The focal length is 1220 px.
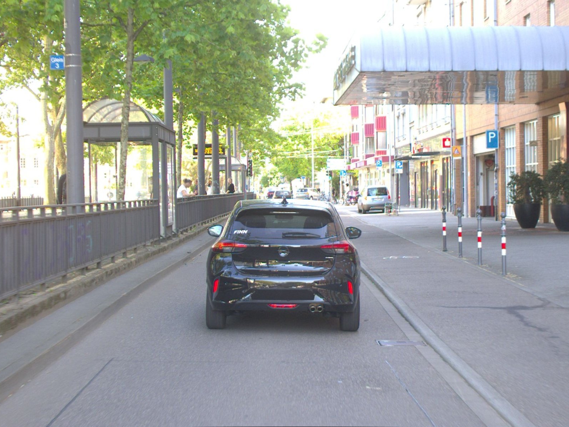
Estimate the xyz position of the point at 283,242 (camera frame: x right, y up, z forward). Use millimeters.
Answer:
(-13, -295, 12493)

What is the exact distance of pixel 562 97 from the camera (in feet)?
137

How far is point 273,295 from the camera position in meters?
12.4

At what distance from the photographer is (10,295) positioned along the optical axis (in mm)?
11485

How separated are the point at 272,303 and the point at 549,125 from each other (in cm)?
3452

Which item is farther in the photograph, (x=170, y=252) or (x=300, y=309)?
(x=170, y=252)

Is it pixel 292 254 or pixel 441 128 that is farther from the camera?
pixel 441 128

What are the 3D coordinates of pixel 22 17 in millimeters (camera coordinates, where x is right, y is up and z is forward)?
(-5117, 3805, 23804)

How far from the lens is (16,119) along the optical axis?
213 ft

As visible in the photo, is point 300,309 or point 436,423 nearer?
point 436,423

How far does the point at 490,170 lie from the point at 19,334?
4915cm

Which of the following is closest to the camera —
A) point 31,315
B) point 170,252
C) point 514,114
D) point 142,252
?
point 31,315

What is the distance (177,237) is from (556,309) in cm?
1246

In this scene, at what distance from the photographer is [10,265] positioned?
11.5 meters

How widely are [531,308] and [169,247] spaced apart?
414 inches

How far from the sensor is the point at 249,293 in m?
12.5

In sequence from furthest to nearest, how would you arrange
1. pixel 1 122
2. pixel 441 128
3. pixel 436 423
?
1. pixel 441 128
2. pixel 1 122
3. pixel 436 423

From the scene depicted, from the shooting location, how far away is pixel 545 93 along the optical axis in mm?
44532

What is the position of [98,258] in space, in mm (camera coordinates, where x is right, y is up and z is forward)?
(-2566, -621, 16809)

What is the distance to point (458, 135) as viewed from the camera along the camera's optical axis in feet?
210

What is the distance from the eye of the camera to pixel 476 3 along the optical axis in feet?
195

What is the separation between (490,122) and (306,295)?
44834 mm

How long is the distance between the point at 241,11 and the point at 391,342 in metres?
11.2
